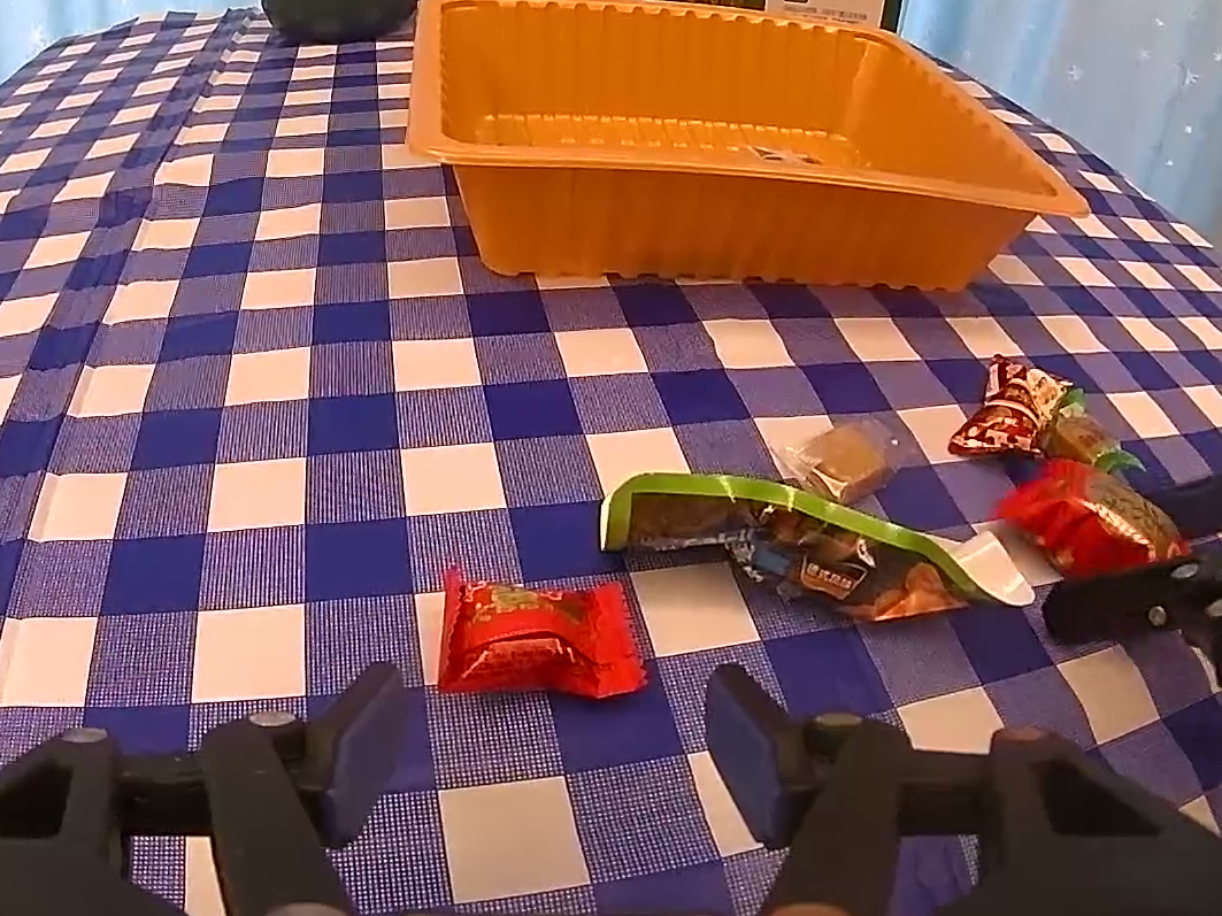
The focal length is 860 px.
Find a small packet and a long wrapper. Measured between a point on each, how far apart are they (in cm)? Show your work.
Small packet: pixel (537, 637), depth ≈ 18.9 cm
Long wrapper: pixel (790, 539), depth ≈ 20.5 cm
Difference in the image plane ≈ 6.5 cm
Depth difference = 20.5 - 18.9 = 1.6 cm
Distance = sqrt(difference in the image plane^2 + depth difference^2) = sqrt(6.5^2 + 1.6^2) = 6.7 cm
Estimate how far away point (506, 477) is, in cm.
25.0
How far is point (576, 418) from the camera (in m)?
0.270
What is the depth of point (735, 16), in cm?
41.8
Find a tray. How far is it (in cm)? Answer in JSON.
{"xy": [732, 137], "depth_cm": 44.2}
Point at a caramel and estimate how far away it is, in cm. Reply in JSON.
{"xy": [847, 459], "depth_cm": 25.2}
